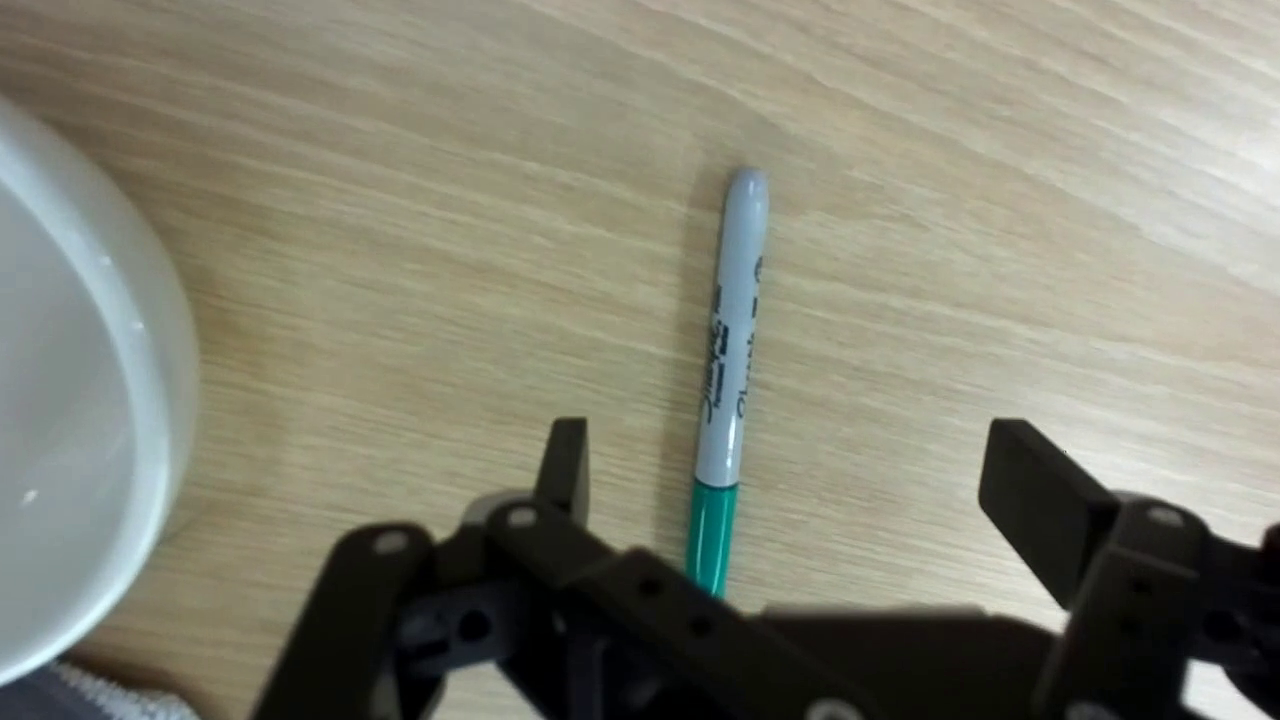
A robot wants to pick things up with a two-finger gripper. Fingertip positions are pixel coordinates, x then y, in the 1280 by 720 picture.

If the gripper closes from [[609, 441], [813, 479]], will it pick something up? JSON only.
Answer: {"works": true}

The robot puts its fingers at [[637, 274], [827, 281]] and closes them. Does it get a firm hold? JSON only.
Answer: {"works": true}

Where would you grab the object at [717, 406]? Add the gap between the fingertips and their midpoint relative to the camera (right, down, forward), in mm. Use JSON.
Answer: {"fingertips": [[645, 428], [788, 386]], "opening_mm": 41, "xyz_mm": [20, 12, 200]}

